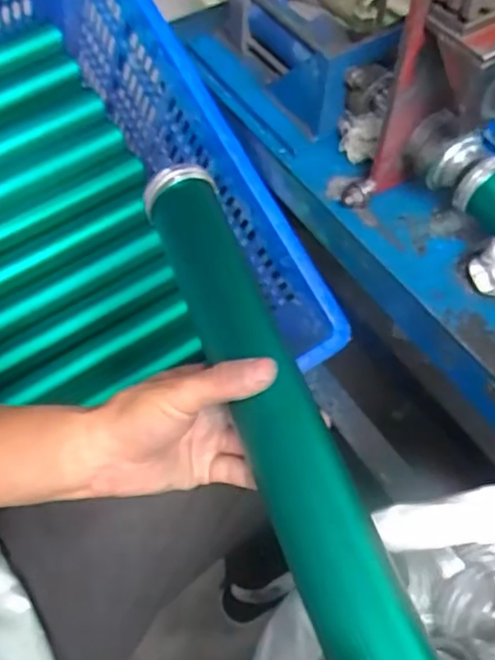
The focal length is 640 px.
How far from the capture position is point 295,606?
456 millimetres

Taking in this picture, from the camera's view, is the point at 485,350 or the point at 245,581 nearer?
the point at 485,350

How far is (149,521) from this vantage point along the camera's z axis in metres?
0.525

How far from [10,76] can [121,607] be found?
79.7 cm

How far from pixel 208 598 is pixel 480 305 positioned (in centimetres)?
58.8

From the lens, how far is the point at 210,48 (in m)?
0.884

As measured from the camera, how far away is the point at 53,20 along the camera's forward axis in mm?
1017

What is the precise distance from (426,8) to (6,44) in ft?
2.311

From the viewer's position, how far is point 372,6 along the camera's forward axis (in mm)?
670

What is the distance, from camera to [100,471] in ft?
1.243

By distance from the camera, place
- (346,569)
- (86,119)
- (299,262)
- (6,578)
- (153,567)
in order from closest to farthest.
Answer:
(346,569) → (6,578) → (153,567) → (299,262) → (86,119)

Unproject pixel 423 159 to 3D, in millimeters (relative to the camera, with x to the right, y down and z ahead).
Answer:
(170, -165, 657)

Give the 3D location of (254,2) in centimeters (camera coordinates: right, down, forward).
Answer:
(0.5, -39.0, 79.4)

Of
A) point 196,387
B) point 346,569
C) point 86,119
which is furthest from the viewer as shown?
point 86,119

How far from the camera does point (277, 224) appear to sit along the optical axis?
810mm

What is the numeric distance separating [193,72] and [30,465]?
57.7 centimetres

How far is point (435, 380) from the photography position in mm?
997

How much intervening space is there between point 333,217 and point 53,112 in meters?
0.514

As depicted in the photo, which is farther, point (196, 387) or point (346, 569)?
point (196, 387)

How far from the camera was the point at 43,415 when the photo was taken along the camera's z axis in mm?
387

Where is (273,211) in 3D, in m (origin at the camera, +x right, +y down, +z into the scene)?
(0.030, -0.145, 0.806)

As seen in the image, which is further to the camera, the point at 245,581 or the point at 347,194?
the point at 245,581
